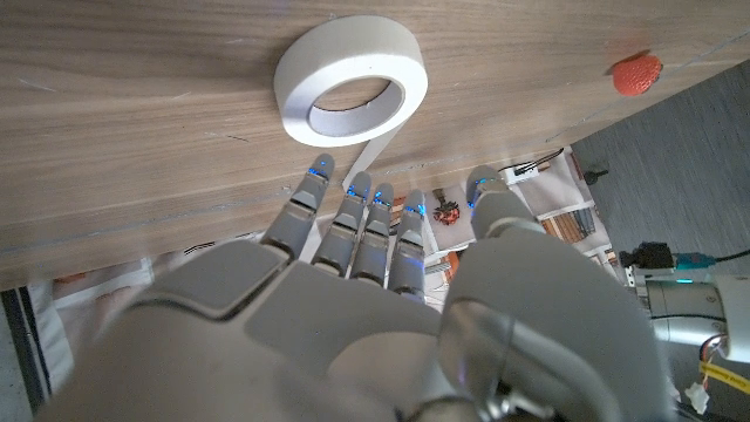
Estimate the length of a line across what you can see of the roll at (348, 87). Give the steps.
True size ≈ 11.5 cm
Edge pixels: (297, 140), (406, 28)
Apparent size = √((406 - 297)² + (140 - 28)²) = 156 px
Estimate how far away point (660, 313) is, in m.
0.263
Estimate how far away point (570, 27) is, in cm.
22.9
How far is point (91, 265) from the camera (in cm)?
50.5
